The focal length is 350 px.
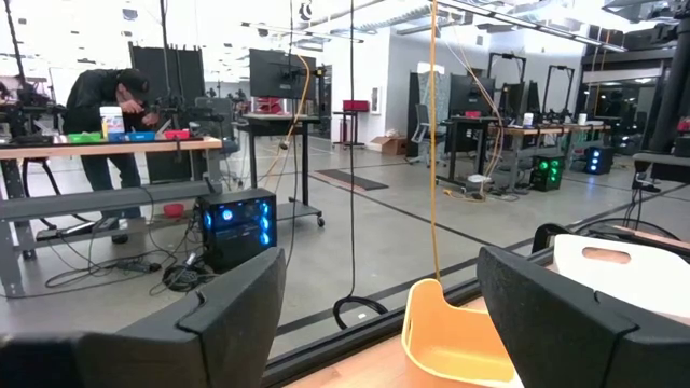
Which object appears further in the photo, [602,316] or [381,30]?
[381,30]

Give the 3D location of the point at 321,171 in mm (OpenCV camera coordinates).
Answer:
(-335, -328, 4474)

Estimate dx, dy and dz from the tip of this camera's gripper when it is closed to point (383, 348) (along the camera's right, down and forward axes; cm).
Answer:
(2.7, 14.0, 25.6)

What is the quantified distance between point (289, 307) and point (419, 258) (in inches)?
37.44

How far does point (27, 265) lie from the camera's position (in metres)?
2.016

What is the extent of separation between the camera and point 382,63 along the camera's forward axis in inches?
211.18

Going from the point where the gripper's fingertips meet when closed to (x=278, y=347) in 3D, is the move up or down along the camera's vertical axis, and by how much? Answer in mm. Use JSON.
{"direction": "down", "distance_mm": 613}

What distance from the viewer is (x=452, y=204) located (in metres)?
3.388

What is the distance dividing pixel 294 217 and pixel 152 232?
1016 millimetres

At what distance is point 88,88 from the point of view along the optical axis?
189.1 centimetres

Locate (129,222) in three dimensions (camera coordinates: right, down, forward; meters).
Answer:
(-1.539, 0.176, 2.443)

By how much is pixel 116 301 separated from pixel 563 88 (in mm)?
5628

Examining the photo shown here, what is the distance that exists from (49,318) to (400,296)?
1652 mm

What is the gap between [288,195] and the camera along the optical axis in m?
3.375

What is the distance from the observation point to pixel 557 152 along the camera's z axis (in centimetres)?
419.5

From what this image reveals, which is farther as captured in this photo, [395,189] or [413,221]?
[395,189]

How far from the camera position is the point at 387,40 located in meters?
5.244

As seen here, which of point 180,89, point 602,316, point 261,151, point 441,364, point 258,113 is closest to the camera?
point 602,316

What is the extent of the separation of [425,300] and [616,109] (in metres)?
5.710

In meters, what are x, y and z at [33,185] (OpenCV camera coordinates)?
(-2.586, -0.096, 2.842)

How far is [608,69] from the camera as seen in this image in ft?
15.259

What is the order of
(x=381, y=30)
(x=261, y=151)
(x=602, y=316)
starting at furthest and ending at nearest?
(x=381, y=30), (x=261, y=151), (x=602, y=316)

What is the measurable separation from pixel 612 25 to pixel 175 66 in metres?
5.232

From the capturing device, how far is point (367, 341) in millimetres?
375

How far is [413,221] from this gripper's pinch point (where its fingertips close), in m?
2.860

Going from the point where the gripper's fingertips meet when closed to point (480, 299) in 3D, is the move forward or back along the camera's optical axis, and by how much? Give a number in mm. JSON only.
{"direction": "forward", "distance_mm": 350}

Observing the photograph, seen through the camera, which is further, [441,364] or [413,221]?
[413,221]
